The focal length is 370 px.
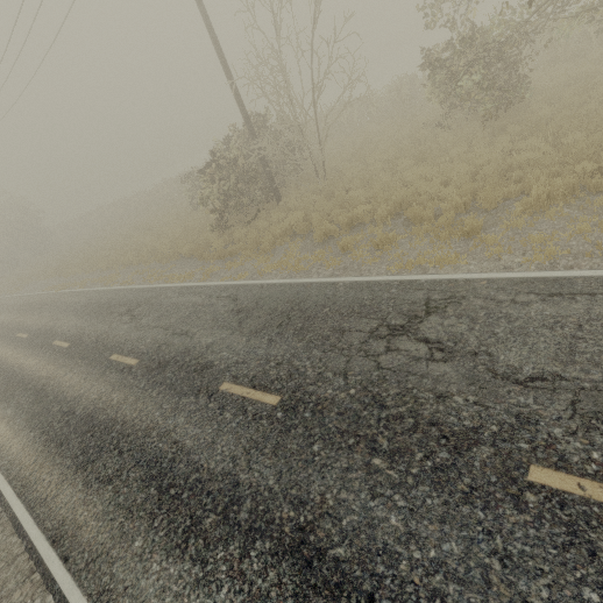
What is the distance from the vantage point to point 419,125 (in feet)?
57.4

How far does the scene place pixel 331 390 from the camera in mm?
5735

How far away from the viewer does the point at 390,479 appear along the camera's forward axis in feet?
13.8

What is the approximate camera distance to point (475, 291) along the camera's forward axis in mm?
6489

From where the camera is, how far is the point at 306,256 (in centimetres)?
1087

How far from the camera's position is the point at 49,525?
5.82 m

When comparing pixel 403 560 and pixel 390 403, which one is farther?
pixel 390 403

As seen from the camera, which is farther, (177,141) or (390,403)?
(177,141)

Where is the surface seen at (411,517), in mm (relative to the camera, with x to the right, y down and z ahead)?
(1133, 2249, 3786)

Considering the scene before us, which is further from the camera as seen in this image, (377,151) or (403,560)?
(377,151)

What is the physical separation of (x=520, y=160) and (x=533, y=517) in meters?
9.25

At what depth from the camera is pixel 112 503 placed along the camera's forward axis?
18.4 ft

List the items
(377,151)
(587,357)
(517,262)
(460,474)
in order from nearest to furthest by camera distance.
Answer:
(460,474)
(587,357)
(517,262)
(377,151)

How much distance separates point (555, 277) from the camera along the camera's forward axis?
6.06 m

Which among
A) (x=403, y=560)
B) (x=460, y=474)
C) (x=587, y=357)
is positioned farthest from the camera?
(x=587, y=357)

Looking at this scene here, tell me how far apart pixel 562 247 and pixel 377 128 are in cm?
1495

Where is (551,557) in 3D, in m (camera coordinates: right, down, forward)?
(2.10, 2.17, 3.13)

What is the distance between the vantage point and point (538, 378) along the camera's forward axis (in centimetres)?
458

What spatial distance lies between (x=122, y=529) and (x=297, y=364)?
3.67 m

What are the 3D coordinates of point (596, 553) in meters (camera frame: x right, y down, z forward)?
(2.41, 2.07, 3.05)

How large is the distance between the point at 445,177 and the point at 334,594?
429 inches

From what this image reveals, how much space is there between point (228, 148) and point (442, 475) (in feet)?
55.3
